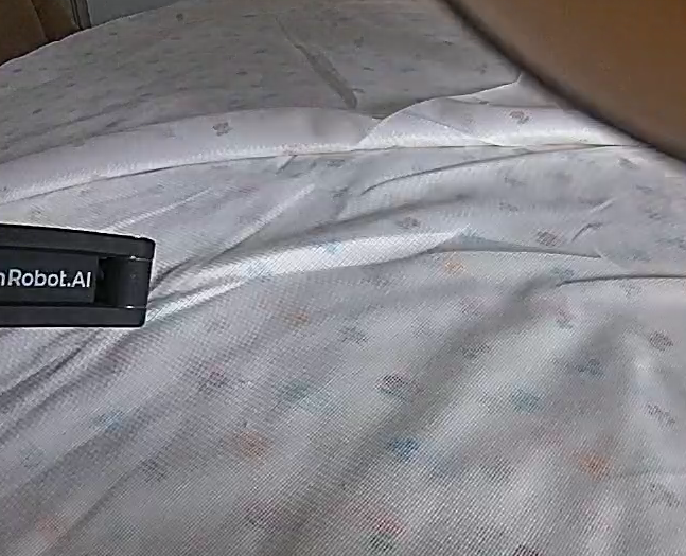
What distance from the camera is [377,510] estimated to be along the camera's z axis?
0.403ft

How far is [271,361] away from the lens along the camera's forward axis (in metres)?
0.161

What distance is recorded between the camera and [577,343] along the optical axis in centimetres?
16.4

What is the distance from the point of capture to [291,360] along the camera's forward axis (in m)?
0.161

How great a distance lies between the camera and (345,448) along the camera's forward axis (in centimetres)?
13.7

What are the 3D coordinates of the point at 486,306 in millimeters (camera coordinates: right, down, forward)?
(39, 7, 176)

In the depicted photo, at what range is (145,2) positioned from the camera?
1607 millimetres

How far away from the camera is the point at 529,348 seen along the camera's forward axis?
0.531 ft

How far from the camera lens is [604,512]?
0.122 m

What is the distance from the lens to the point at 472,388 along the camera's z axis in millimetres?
150
